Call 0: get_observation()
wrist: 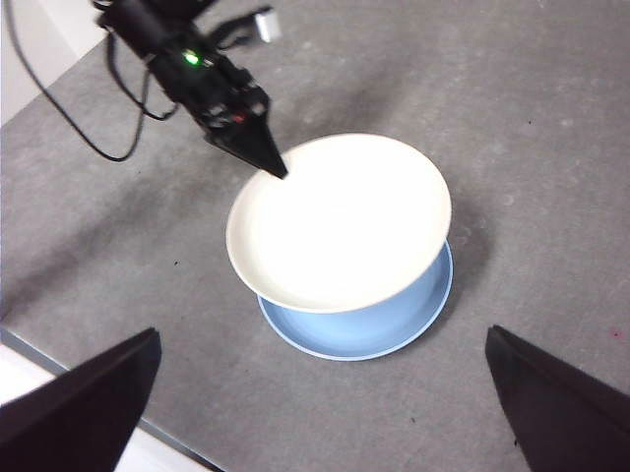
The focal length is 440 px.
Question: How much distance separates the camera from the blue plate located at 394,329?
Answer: approx. 42.1 centimeters

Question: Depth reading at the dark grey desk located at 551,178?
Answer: approx. 49.3 centimeters

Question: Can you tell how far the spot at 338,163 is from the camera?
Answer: approx. 43.1 centimeters

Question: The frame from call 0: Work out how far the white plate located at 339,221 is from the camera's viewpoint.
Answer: approx. 41.5 centimeters

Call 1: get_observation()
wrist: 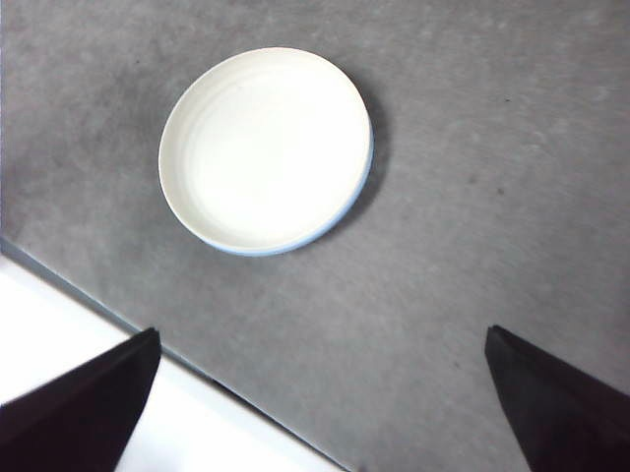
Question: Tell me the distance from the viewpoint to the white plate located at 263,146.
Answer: approx. 43.3 centimeters

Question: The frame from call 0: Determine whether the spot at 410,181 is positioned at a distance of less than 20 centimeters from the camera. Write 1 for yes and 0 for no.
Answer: 0

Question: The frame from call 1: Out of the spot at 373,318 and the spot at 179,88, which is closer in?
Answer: the spot at 373,318

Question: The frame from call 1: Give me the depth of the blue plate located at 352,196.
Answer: approx. 37.8 centimeters

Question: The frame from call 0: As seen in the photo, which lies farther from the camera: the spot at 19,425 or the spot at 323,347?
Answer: the spot at 323,347

